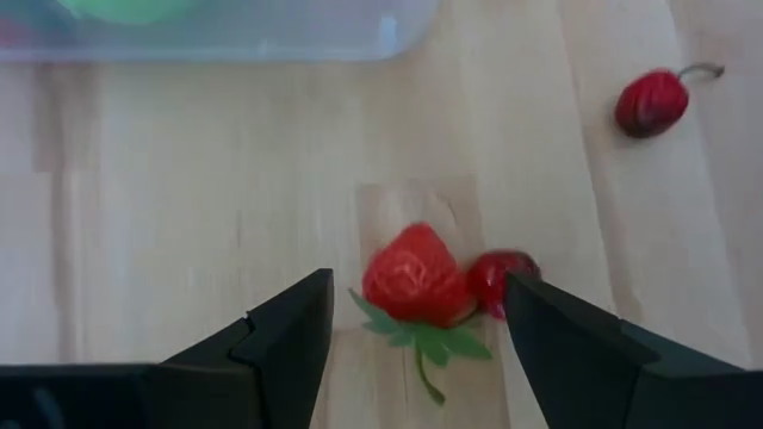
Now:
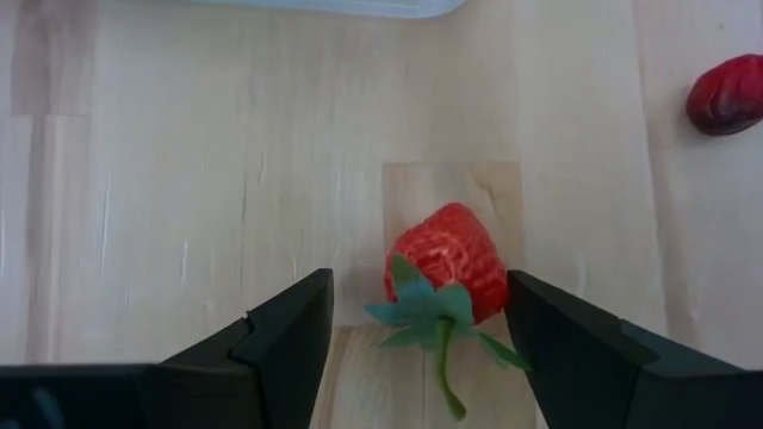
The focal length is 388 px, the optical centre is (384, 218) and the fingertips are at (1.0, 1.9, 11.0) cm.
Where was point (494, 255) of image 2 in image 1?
[451, 264]
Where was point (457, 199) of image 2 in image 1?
[420, 215]
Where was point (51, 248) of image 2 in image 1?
[74, 279]
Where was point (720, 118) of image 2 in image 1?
[641, 124]
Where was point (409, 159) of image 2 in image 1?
[377, 180]
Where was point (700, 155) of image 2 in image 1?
[632, 156]
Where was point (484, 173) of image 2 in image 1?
[444, 188]
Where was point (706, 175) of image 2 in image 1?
[638, 173]
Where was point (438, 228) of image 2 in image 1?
[401, 248]
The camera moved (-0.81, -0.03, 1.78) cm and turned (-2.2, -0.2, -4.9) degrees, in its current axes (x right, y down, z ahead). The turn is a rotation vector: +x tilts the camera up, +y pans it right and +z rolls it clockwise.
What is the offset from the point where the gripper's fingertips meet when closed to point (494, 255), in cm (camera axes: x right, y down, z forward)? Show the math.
Match in image 1: (451, 264)
Lens distortion: small
Without the rotation = (451, 264) rotated by (2.2, 0.2, 4.9) degrees = (449, 255)
Disparity in x = 449 - 494 = -45 px
Pixels from centre = 449 - 384 = 65 px
Depth = (focal length · move right - pixels from centre · move ahead) / disparity = (388 · (-0.81) - 65 · 1.78) / (-45) = (-314.28 - 115.7) / (-45) = -429.98 / (-45) = 9.6 cm
Right of the camera = (x - centre x) · depth / focal length = (494 - 384) · 9.6 / 388 = 2.7 cm
Down from the camera = (y - centre y) · depth / focal length = (255 - 218) · 9.6 / 388 = 0.9 cm
From the fingertips = (right, down, depth) - fingertips = (2.7, 0.9, 9.6) - (1.0, 1.9, 11.0) = (1.7, -1.0, -1.4) cm
Is that point where the fingertips would close? maybe
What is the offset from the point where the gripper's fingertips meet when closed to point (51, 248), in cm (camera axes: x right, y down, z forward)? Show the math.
Match in image 1: (74, 279)
Lens distortion: small
Without the rotation = (74, 279) rotated by (2.2, 0.2, 4.9) degrees = (74, 237)
Disparity in x = 74 - 51 = 23 px
Pixels from centre = 74 - 384 = -310 px
Depth = (focal length · move right - pixels from centre · move ahead) / disparity = (388 · (-0.81) - (-310) · 1.78) / 23 = (-314.28 - (-551.8)) / 23 = 237.52 / 23 = 10.3 cm
Right of the camera ≈ -9.0 cm
Down from the camera ≈ 0.8 cm
From the fingertips = (right, down, depth) - fingertips = (-9.0, 0.8, 10.3) - (1.0, 1.9, 11.0) = (-10.0, -1.1, -0.7) cm
Is that point where the fingertips would close? no
